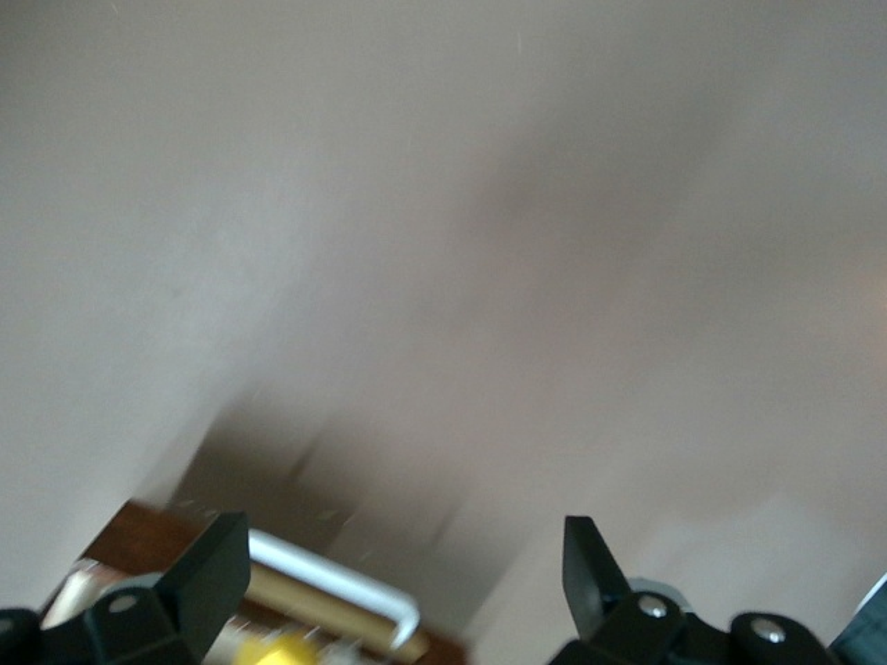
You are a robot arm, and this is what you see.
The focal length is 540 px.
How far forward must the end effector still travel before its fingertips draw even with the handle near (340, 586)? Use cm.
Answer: 24.2 centimetres
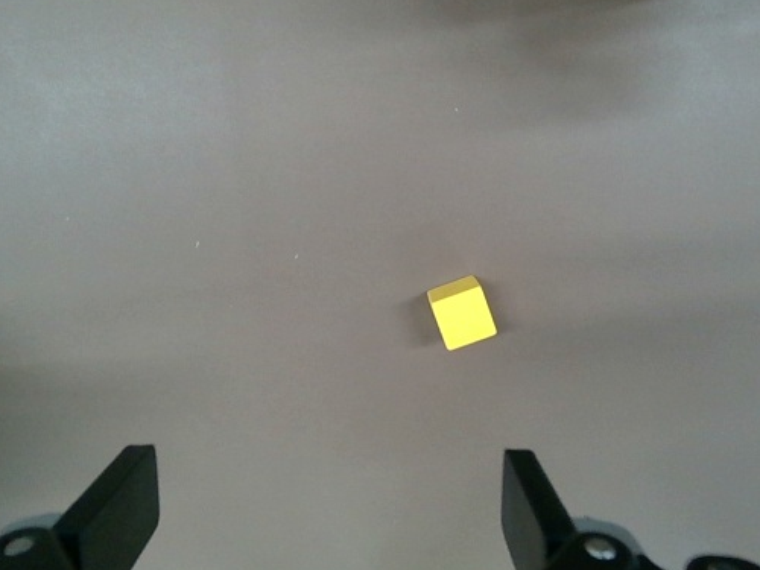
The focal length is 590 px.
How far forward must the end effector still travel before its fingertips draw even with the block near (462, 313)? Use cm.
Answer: 38.0 centimetres
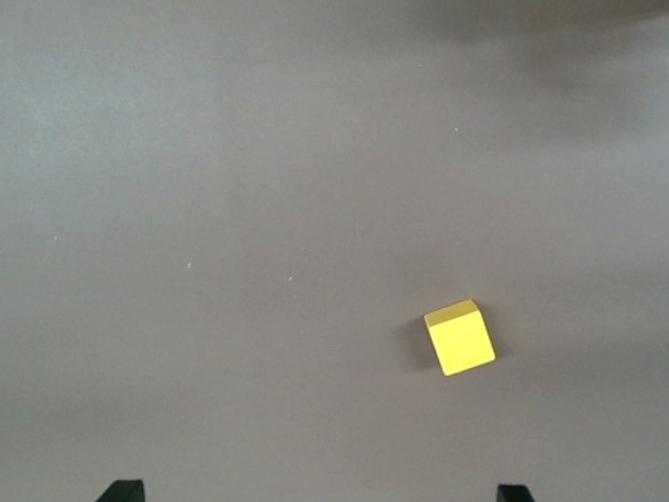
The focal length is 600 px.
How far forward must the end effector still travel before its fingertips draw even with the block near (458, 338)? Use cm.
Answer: 37.6 centimetres
